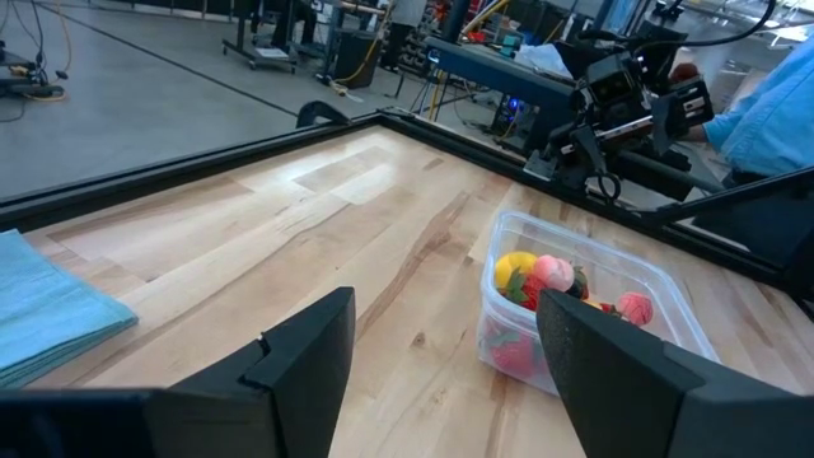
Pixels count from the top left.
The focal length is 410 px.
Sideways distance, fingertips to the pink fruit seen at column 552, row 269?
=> Approximately 104mm right.
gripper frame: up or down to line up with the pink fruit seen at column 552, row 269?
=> Go down.
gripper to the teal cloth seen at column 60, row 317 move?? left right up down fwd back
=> Looks like 219mm left, 74mm down and 114mm forward.
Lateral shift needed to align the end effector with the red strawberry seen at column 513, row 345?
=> It's 63mm right.
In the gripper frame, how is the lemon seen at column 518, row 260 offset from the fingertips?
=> It's 82mm right, 88mm down and 232mm forward in the gripper's frame.
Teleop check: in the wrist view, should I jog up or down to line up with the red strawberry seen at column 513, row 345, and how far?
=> Go 120mm down.
